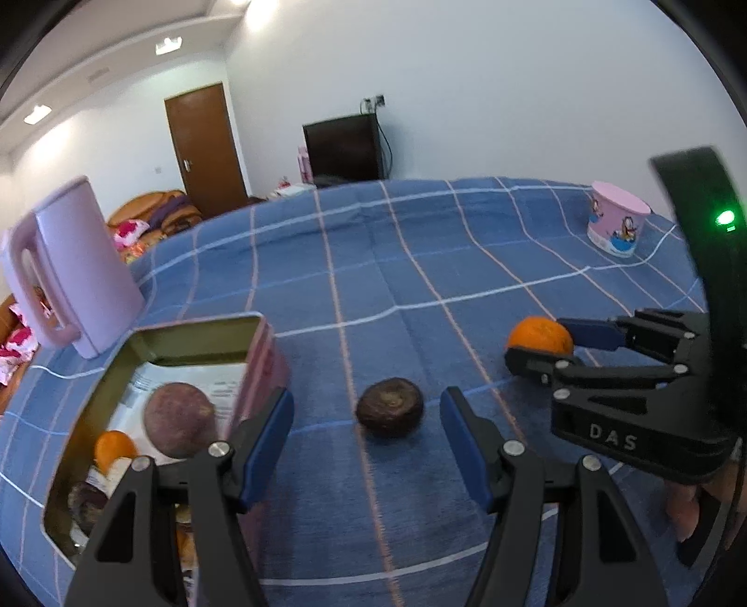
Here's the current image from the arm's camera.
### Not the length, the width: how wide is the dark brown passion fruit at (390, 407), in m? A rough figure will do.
Roughly 0.04 m

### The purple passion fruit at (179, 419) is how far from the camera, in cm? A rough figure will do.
Roughly 13 cm

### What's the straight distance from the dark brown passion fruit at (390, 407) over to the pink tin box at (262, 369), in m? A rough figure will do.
Roughly 0.08 m

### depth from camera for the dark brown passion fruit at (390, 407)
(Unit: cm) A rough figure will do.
Roughly 14 cm

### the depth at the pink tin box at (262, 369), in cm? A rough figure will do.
Roughly 16 cm

